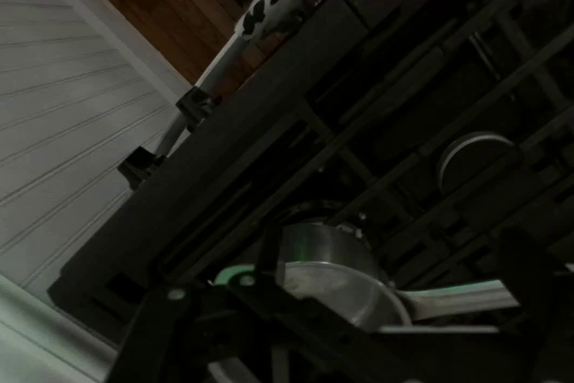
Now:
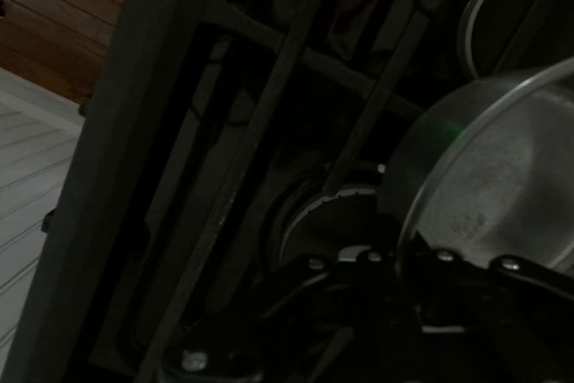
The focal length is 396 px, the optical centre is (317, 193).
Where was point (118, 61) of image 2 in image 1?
[233, 115]
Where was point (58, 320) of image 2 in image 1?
[127, 242]
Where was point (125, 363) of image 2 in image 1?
[147, 279]
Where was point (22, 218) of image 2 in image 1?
[62, 119]
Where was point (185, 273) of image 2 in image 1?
[219, 243]
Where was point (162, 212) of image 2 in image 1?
[214, 197]
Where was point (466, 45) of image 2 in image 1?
[443, 167]
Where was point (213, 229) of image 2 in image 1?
[247, 225]
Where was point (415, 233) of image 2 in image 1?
on the gripper
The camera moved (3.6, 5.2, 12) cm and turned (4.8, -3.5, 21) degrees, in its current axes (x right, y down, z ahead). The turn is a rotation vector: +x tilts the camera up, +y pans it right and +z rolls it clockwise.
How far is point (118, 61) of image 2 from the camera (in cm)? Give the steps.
In image 1: (233, 115)
Lens distortion: small
Corrected for the turn = (233, 115) rotated by (-4.8, 3.5, -21) degrees = (242, 179)
Disparity in x = 242 − 118 = 124 px
Pixels from centre = 242 − 317 = -75 px
Depth = (focal length × move right − pixels from centre × move ahead) / disparity = (396 × 3.6 − (-75) × 12) / 124 = (1425.6 − (-900)) / 124 = 2325.6 / 124 = 18.8 cm
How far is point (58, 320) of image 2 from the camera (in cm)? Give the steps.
In image 1: (127, 242)
Lens distortion: small
Corrected for the turn = (127, 242) rotated by (-4.8, 3.5, -21) degrees = (188, 334)
Disparity in x = 188 − 58 = 130 px
Pixels from centre = 188 − 317 = -129 px
Depth = (focal length × move right − pixels from centre × move ahead) / disparity = (396 × 3.6 − (-129) × 12) / 130 = (1425.6 − (-1548)) / 130 = 2973.6 / 130 = 22.9 cm
